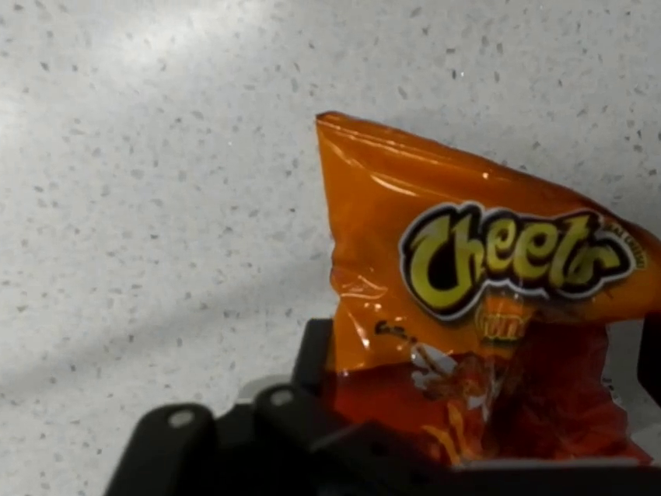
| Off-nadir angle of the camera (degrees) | 10 |
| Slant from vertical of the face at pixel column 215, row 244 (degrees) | 90 |
